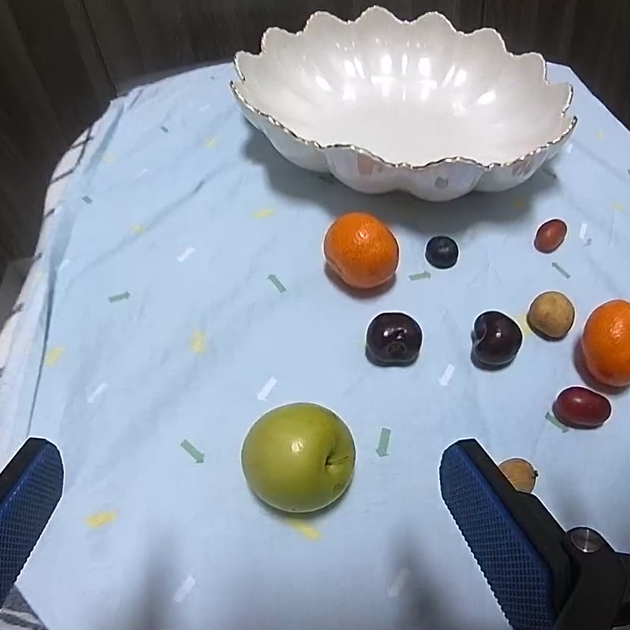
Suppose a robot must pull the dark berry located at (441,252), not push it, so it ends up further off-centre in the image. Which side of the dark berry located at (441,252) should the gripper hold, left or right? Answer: right
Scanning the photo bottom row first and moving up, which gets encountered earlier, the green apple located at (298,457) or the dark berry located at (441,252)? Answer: the green apple
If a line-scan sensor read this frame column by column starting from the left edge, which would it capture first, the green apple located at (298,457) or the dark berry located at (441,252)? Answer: the green apple
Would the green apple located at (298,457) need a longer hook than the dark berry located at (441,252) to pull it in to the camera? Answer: no
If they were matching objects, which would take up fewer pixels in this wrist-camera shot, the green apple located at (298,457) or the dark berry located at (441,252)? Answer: the dark berry
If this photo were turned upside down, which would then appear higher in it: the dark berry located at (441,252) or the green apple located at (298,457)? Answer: the green apple
